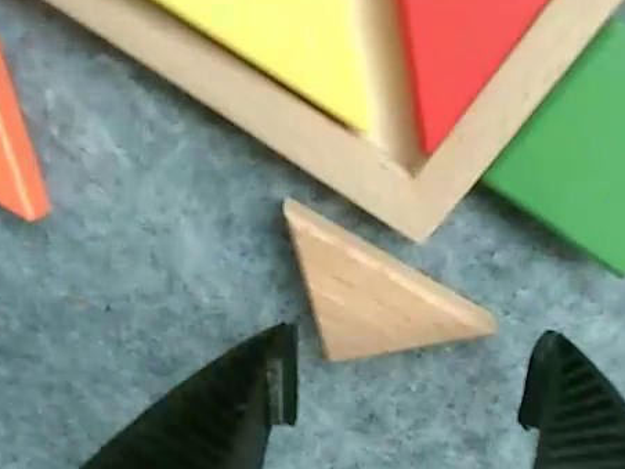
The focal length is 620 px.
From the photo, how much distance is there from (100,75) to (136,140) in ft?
0.04

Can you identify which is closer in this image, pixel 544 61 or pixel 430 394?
pixel 544 61

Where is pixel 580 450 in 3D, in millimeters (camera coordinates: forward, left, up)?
(89, -38, -31)

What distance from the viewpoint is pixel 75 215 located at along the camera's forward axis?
0.412 feet

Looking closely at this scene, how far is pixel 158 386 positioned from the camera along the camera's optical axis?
13.9cm

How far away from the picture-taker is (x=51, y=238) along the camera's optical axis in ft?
0.42

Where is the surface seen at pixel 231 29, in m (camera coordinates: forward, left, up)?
(0.102, 0.013, 0.033)

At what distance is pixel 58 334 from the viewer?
136mm

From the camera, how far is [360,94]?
0.350ft

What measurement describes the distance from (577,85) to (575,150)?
11mm

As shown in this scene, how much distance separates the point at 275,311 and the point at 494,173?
0.05 meters

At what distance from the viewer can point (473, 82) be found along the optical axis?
10.4 cm

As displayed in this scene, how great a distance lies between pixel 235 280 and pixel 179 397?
3.4cm

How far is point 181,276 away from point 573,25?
0.283ft

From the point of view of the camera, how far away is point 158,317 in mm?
133

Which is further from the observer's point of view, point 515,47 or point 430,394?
point 430,394

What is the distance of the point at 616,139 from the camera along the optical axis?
0.10 meters

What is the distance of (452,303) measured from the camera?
0.12 m

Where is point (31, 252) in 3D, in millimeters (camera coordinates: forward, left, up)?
(129, 57, -4)

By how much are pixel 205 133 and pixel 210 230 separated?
1.9 cm
